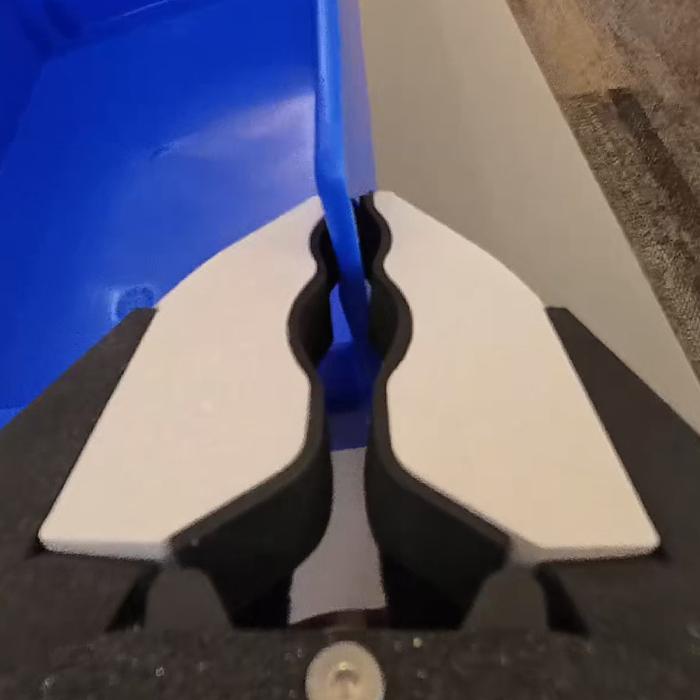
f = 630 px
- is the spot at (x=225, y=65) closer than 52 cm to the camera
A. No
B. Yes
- B
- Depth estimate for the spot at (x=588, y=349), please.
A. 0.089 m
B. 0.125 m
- A
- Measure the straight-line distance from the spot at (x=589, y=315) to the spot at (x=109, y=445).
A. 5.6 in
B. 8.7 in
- B
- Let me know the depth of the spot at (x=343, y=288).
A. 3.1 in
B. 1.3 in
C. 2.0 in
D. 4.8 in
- D
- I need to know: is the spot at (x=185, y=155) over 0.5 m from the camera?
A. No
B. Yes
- A
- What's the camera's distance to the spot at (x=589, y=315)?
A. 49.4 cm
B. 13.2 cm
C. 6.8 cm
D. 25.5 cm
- D
